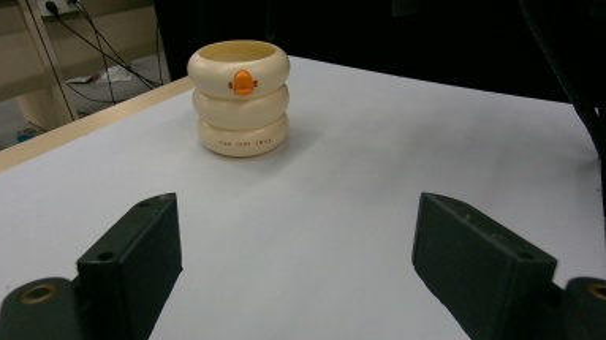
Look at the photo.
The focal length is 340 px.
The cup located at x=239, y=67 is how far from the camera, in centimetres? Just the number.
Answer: 30.6
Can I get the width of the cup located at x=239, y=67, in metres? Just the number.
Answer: 0.098
